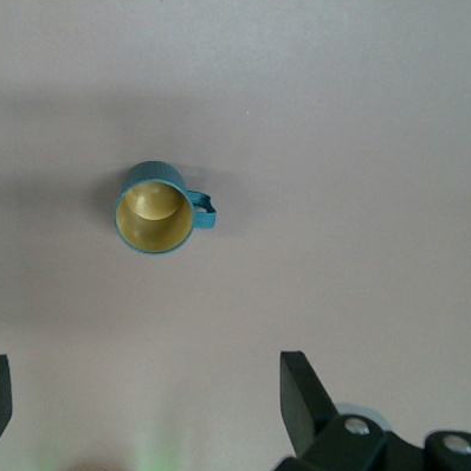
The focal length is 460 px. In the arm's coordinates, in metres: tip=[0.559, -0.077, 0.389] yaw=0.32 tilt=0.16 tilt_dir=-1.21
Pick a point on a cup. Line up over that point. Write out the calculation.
Cup: at (157, 208)
Where the gripper would land: (160, 155)
Error right in the image ≈ -0.005 m
Error up in the image ≈ -0.065 m
Image right, in the arm's axes = (cos(yaw), sin(yaw)) = (cos(0.32), sin(0.32)) = (0.949, 0.315)
Image up, in the arm's axes = (-sin(yaw), cos(yaw)) = (-0.315, 0.949)
Move = error right × image right + error up × image up = -0.005 × (0.949, 0.315) + (-0.065) × (-0.315, 0.949) = (0.016, -0.063) m
Goal = tip + move = (0.559, -0.077) + (0.016, -0.063) = (0.575, -0.140) m
Distance to move = √(0.016² + (-0.063)²) = 0.065 m
Lined up before the move (within 0.02 m)? 0.065 ≥ 0.02, so no
